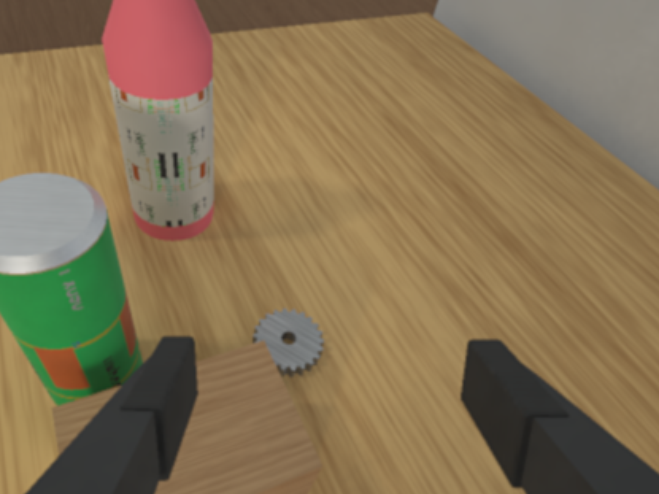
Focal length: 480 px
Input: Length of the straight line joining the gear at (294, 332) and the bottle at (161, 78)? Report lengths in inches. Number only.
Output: 6.6
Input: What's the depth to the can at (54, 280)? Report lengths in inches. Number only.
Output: 6.5
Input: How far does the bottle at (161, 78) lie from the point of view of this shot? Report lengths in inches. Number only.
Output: 10.1
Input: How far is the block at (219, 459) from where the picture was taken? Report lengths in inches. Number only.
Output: 7.4
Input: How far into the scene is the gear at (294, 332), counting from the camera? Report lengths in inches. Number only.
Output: 11.9
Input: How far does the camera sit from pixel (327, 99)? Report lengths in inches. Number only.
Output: 20.3
